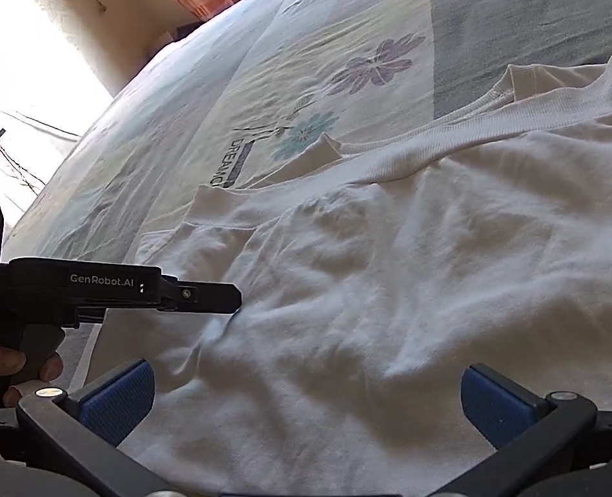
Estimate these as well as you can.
dist the spot at pixel 192,274 to the spot at pixel 470,377 (mm): 257
the spot at pixel 17,45 z distance from camera (mm): 1840
which farther the spot at pixel 192,274 or the spot at pixel 274,148: spot at pixel 274,148
farther object (the spot at pixel 405,286 | the spot at pixel 470,377): spot at pixel 405,286
Euclidean distance the spot at pixel 174,404 to the spot at pixel 17,45 (mm): 2289
